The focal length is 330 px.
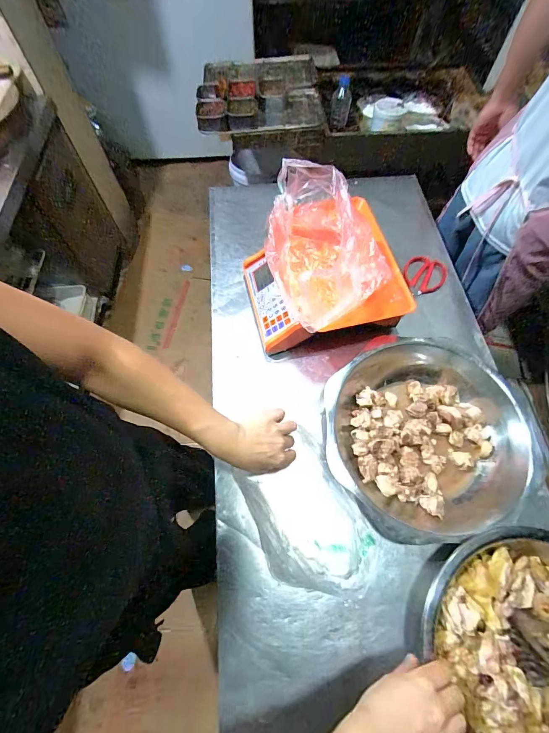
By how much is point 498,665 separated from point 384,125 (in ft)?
5.485

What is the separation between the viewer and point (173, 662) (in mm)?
1230

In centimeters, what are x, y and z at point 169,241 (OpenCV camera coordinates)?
(-61.0, -72.7, 190.3)

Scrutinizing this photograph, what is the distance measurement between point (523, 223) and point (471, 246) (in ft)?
0.534

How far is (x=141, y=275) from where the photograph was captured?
188.2 cm

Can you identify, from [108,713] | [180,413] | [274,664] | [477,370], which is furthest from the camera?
[108,713]

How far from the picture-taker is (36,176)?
124.8cm

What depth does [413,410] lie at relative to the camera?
2.085 ft

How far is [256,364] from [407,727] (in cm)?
55.8

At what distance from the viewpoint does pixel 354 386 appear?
665 millimetres

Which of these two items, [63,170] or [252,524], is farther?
[63,170]

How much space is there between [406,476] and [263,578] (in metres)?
0.295

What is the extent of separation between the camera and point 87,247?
5.058ft

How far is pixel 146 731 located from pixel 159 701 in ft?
0.244

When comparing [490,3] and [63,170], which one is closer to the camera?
[490,3]

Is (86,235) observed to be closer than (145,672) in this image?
No

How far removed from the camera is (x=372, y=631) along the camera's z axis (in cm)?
50.5

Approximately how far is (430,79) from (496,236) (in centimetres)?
80.6

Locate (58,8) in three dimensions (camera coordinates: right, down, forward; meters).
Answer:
(-1.026, -1.695, 1.555)

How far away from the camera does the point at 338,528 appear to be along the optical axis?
55.9 centimetres

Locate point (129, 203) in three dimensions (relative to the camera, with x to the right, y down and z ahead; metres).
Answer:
(-0.819, -0.916, 1.848)

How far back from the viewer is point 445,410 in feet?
2.062

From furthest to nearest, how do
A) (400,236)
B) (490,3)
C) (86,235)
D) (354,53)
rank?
(86,235) → (354,53) → (490,3) → (400,236)
